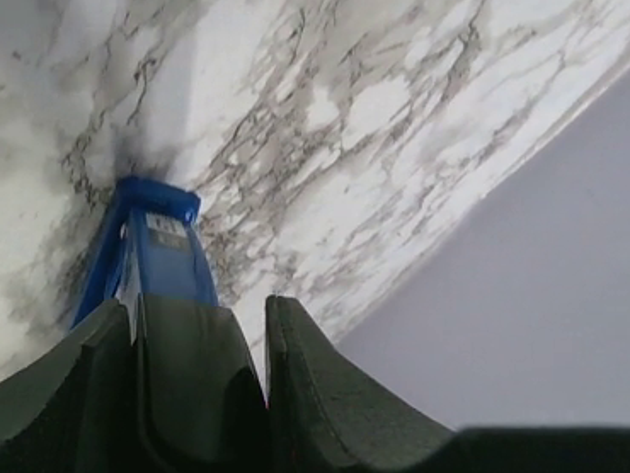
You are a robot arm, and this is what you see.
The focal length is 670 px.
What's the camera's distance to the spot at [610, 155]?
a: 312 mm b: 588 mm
b
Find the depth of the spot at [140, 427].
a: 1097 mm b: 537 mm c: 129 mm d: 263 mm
c
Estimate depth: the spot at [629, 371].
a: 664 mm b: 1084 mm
a
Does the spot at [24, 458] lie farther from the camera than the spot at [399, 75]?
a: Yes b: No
b
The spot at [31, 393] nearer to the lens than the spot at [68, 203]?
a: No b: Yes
b
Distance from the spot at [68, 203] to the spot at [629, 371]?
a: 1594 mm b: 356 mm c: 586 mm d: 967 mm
c
